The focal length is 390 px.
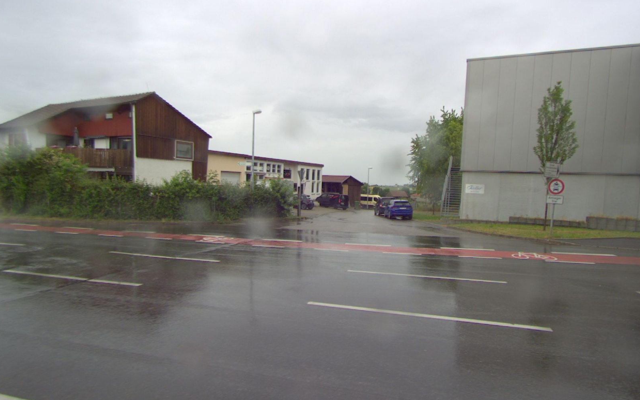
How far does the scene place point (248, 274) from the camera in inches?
894

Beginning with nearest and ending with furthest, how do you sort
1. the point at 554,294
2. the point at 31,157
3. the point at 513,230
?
the point at 554,294
the point at 513,230
the point at 31,157

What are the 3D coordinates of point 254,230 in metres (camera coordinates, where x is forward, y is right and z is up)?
(23.22, -3.89, -1.74)

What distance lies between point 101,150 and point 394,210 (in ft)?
72.0

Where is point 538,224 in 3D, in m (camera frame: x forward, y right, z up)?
(20.96, 11.27, -1.22)

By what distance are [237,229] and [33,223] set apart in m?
10.2

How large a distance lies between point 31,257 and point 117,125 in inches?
516

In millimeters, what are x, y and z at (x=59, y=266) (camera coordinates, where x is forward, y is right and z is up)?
(18983, -12936, -3163)

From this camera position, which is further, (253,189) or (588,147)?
(588,147)

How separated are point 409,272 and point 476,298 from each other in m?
22.3

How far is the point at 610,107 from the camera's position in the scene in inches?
991

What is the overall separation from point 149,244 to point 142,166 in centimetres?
1092

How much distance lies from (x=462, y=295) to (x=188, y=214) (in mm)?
19424

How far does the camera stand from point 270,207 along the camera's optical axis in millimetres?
24304

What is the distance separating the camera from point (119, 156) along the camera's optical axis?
27893 mm

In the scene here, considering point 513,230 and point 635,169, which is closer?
point 513,230

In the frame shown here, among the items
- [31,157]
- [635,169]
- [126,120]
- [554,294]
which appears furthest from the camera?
[126,120]

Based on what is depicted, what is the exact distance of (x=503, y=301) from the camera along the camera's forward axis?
2709 centimetres

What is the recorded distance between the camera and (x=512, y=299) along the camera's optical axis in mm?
26933

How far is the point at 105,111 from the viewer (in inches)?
1198

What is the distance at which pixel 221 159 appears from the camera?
3624cm

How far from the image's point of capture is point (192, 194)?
20.5 m

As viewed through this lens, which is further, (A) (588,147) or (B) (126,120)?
(B) (126,120)
